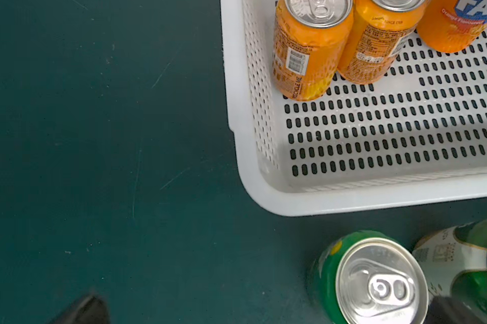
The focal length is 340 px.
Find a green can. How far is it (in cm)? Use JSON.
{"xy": [369, 290], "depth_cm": 19.9}
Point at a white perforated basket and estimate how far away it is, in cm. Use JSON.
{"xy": [470, 124], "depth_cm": 35.3}
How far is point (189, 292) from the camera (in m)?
0.303
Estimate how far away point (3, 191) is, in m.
0.337
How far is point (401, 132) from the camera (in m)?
0.353
